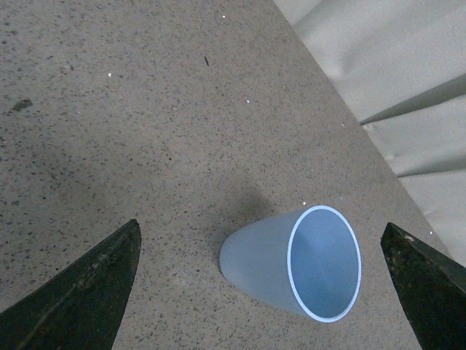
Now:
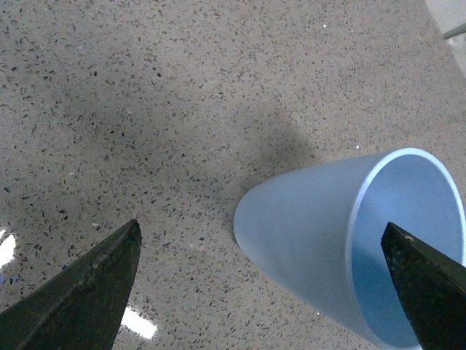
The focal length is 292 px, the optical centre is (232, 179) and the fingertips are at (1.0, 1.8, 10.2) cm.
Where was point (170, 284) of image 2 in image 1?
[176, 304]
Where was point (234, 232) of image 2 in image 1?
[220, 265]
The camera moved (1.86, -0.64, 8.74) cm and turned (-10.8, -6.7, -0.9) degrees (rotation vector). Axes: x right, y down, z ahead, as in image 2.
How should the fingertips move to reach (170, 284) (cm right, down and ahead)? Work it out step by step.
Same point in image 1: (176, 304)
Lens distortion: small
Without the rotation = (176, 304) rotated by (10.8, 6.7, 0.9) degrees = (212, 241)
Disparity in y = 241 − 284 = -43 px
Pixels from centre = 241 − 179 = 62 px
Depth = (focal length × move down − pixels from centre × move ahead) / disparity = (292 × (-0.64) − 62 × 8.74) / (-43) = (-186.88 − 541.88) / (-43) = -728.76 / (-43) = 16.9 cm
Right of the camera = (x − centre x) × depth / focal length = (170 − 232) × 16.9 / 292 = -3.6 cm
Down from the camera = (y − centre y) × depth / focal length = (284 − 179) × 16.9 / 292 = 6.1 cm
From the fingertips = (right, down, depth) − fingertips = (-3.6, 6.1, 16.9) − (1.0, 1.8, 10.2) = (-4.6, 4.3, 6.7) cm
Is that point where the fingertips would close? no
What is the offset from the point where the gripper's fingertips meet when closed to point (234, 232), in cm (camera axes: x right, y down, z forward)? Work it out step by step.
Same point in image 1: (220, 265)
Lens distortion: small
Without the rotation = (220, 265) rotated by (10.8, 6.7, 0.9) degrees = (253, 208)
Disparity in y = 208 − 232 = -24 px
Pixels from centre = 208 − 179 = 29 px
Depth = (focal length × move down − pixels from centre × move ahead) / disparity = (292 × (-0.64) − 29 × 8.74) / (-24) = (-186.88 − 253.46) / (-24) = -440.34 / (-24) = 18.3 cm
Right of the camera = (x − centre x) × depth / focal length = (234 − 232) × 18.3 / 292 = 0.1 cm
Down from the camera = (y − centre y) × depth / focal length = (232 − 179) × 18.3 / 292 = 3.3 cm
From the fingertips = (right, down, depth) − fingertips = (0.1, 3.3, 18.3) − (1.0, 1.8, 10.2) = (-0.9, 1.5, 8.1) cm
Is that point where the fingertips would close? no
